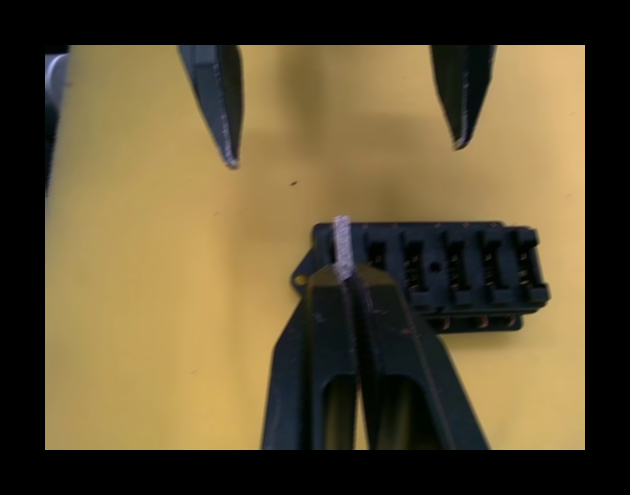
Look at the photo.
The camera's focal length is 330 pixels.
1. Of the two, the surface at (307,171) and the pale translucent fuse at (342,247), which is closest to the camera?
The pale translucent fuse at (342,247) is closer.
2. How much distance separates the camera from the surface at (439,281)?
The depth is 131 millimetres.
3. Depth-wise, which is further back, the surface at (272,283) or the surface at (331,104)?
That would be the surface at (331,104).
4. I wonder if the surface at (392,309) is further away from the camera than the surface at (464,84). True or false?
false
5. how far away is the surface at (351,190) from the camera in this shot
It's 163 millimetres away.
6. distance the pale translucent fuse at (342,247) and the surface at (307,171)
Around 70 millimetres.
